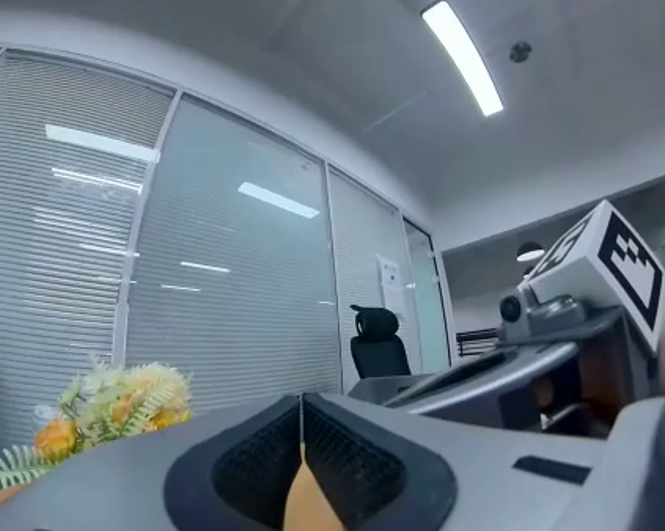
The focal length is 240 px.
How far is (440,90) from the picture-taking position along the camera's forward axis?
2245 mm

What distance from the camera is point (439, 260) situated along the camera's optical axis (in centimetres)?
302.9

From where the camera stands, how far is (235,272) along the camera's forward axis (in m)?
0.967

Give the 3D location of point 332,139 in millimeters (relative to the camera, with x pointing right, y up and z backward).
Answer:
(23, 1091, -1917)

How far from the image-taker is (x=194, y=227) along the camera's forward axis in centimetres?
87.6

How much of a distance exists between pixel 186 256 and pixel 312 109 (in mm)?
1716

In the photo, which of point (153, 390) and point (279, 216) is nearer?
point (153, 390)

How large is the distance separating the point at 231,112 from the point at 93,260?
1096mm

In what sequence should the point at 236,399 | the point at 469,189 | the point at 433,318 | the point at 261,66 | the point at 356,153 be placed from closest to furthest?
the point at 236,399 → the point at 261,66 → the point at 356,153 → the point at 433,318 → the point at 469,189

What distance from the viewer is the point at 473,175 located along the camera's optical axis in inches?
116.96

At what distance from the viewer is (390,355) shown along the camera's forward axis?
108.4cm

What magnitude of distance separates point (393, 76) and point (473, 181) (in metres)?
1.712

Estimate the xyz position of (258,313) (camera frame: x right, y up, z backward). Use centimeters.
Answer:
(-32.4, -21.4, -99.6)

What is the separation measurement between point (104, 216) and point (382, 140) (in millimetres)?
2935

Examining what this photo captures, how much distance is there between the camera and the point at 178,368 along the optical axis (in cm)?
69.0

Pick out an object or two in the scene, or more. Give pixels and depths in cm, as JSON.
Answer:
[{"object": "flowers", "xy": [109, 407], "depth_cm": 11.2}]

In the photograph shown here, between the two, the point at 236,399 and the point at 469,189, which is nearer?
the point at 236,399

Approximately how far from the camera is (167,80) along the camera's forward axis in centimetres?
89.5
